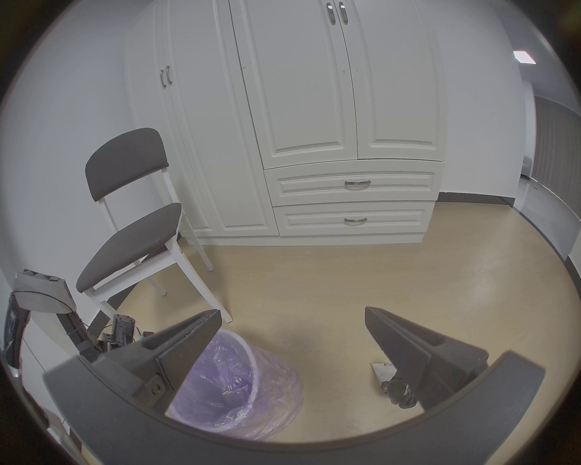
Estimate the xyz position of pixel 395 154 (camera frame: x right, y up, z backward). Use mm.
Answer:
(417, 311, -512)

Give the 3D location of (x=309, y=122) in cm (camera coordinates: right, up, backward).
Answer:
(7.0, 41.9, -52.1)

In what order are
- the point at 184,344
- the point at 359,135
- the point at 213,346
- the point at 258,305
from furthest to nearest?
the point at 258,305, the point at 359,135, the point at 213,346, the point at 184,344

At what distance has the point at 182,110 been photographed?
533 mm

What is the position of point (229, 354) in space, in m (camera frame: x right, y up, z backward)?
(-0.142, -0.282, -0.293)

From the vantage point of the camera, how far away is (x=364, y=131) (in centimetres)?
49.8

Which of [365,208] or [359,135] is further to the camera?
[365,208]

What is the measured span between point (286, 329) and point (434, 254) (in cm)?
80.7

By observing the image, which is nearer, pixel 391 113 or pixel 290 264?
pixel 391 113

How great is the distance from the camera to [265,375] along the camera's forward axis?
230mm

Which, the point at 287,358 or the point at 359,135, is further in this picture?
the point at 359,135

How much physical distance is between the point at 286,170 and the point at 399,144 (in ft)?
1.568

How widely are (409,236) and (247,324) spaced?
0.880 meters

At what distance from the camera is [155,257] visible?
333 mm

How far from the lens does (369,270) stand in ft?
2.174

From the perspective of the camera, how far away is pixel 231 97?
1.622ft

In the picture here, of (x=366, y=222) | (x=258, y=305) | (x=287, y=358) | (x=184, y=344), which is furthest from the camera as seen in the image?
(x=366, y=222)

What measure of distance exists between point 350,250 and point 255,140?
0.701 metres

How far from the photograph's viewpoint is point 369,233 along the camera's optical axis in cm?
75.8

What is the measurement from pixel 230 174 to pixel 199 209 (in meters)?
0.342

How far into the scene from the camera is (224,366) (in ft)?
0.961

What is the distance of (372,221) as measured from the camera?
70.4 cm

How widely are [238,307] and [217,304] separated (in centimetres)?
14.3
